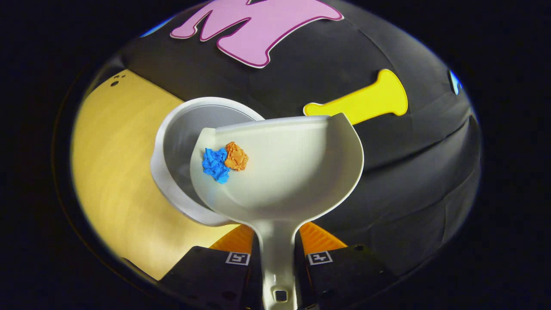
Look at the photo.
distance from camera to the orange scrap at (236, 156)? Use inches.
6.9 in

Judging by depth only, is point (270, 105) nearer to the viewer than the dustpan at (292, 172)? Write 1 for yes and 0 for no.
0

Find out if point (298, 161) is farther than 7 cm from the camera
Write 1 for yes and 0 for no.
1

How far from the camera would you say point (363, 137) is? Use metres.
0.374 m

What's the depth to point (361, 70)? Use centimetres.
21.3 cm

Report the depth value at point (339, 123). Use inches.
6.9 in

